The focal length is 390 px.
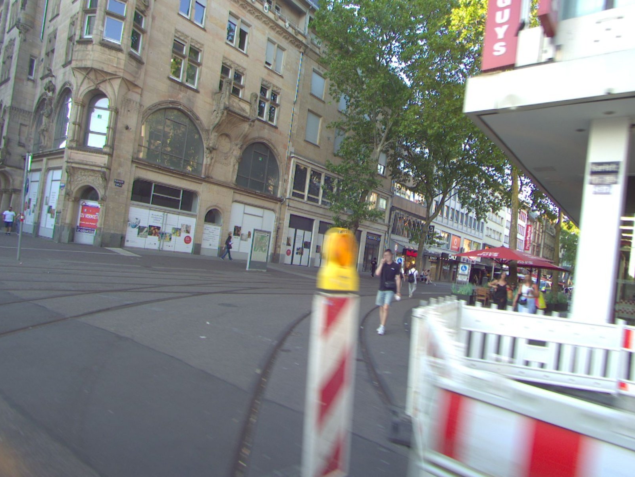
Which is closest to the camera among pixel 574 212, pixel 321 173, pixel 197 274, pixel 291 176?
pixel 574 212

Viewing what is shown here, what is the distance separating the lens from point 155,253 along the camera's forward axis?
82.7ft

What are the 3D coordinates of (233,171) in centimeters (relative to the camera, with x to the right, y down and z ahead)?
(-597, -462, 2861)

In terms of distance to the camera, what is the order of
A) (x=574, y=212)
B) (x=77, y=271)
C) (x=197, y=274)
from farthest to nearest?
1. (x=197, y=274)
2. (x=77, y=271)
3. (x=574, y=212)

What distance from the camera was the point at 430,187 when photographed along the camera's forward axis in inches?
1542

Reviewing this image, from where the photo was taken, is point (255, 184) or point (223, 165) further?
point (255, 184)

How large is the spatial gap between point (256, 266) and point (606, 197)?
19.9 m

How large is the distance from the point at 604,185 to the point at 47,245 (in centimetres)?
2602

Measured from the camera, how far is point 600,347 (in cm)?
511

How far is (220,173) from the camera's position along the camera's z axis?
91.7 ft

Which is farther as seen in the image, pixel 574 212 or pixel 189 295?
pixel 574 212

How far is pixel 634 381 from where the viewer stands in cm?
659

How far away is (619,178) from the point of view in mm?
5851

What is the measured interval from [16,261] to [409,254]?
131 ft

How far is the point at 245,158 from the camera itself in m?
29.9

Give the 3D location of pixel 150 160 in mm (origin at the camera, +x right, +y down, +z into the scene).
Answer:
(-10162, -4566, 24668)

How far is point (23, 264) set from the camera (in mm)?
13978

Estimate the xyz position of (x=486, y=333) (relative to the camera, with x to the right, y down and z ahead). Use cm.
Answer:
(242, 130, 544)

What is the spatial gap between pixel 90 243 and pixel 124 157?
507cm

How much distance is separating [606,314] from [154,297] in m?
9.74

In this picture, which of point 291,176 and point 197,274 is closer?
point 197,274

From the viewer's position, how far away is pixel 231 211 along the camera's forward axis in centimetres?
2894

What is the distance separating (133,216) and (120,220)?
107cm
